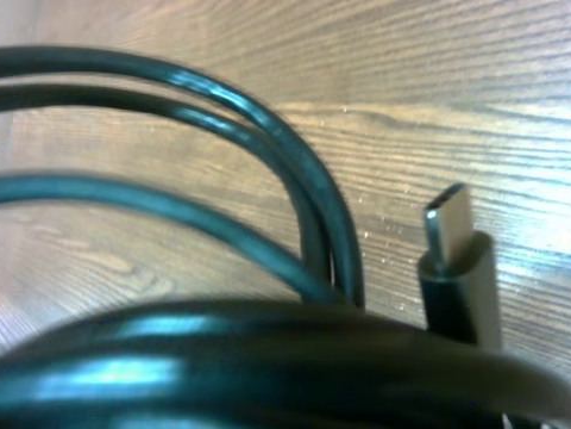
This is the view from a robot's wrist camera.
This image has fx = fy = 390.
The scene depth at the spot at pixel [447, 182] is 212 mm.
Given the spot at pixel [535, 284] and the spot at pixel [451, 151], the farther one from the lens is the spot at pixel [451, 151].
The photo places the spot at pixel [477, 191] at a depth of 201 mm.
